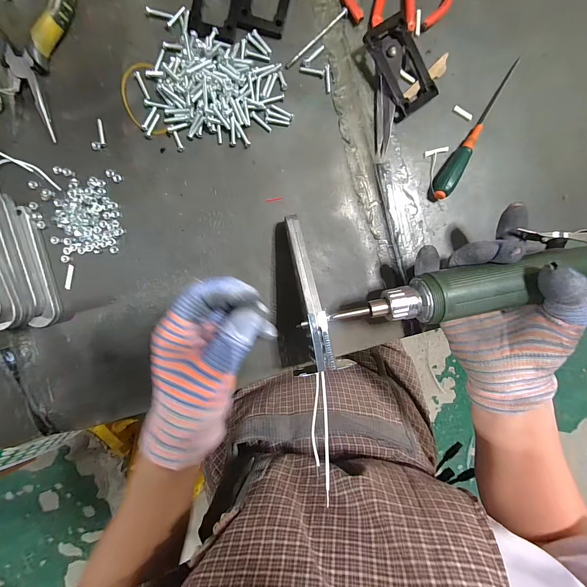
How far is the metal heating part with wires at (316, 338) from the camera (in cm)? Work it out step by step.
Opposite edges: (294, 215), (329, 504)
Physical size: about 22.6 cm
Size in the image = sqrt((329 - 294)^2 + (504 - 215)^2) = 291 px
Focal length: about 280 px
Depth = focal length * physical size / size in the image = 280 * 22.6 / 291 = 21.7 cm
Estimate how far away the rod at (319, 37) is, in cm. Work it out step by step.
Opposite edges: (286, 69), (347, 9)
Physical size: about 7.7 cm
Size in the image = sqrt((347 - 286)^2 + (69 - 9)^2) = 86 px
Depth = focal length * physical size / size in the image = 280 * 7.7 / 86 = 25.1 cm
